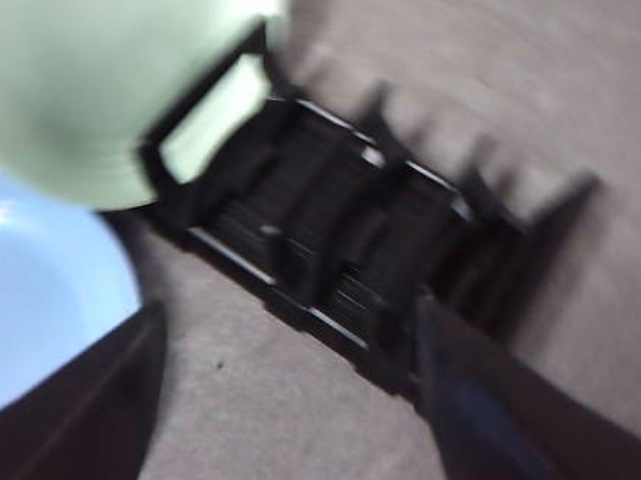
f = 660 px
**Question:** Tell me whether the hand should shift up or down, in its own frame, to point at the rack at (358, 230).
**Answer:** down

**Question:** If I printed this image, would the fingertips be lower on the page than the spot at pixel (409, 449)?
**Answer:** no

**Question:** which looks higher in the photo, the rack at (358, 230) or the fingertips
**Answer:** the rack at (358, 230)

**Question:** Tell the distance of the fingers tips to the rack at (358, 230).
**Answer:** about 235 mm

